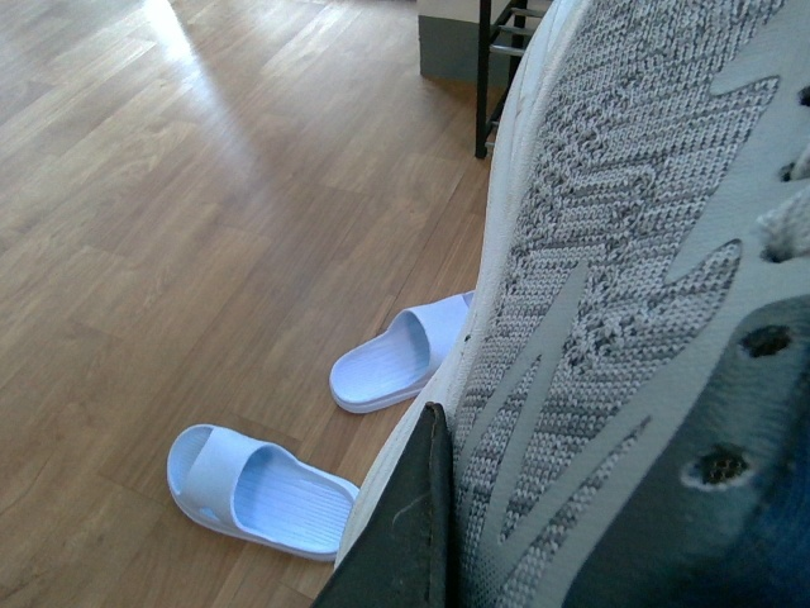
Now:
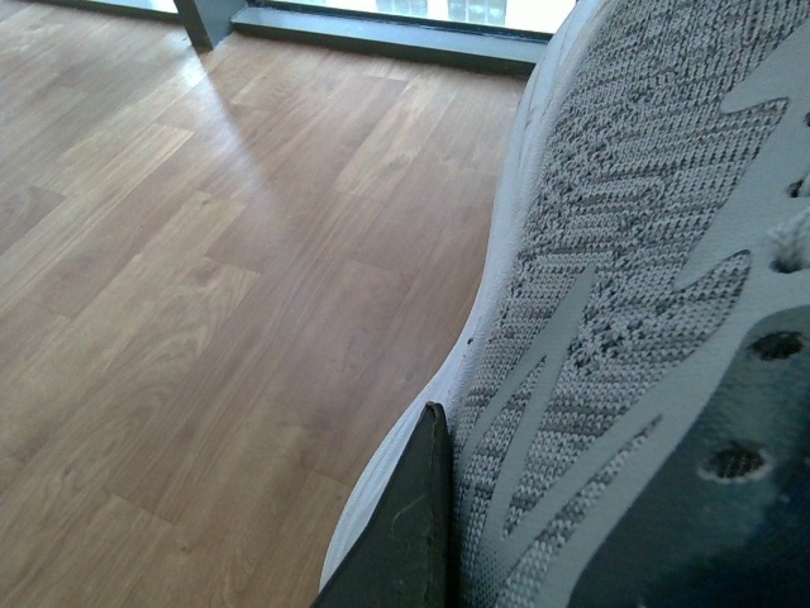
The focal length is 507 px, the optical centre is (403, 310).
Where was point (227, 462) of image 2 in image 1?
hidden
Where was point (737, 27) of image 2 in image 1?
moved
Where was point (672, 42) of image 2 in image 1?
moved
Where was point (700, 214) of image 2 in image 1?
moved
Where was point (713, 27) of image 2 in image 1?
moved
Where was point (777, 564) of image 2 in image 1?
on the gripper
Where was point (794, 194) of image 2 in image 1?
on the gripper
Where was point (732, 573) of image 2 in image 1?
on the gripper
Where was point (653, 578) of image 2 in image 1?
on the gripper
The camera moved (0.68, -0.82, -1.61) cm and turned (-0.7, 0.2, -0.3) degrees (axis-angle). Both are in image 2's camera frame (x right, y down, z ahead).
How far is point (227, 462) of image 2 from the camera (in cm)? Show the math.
In image 1: hidden, so can't triangulate
Estimated depth ~ 59.8 cm
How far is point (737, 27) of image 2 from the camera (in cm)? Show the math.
In image 1: it moved, so can't triangulate
Estimated depth ~ 9.0 cm
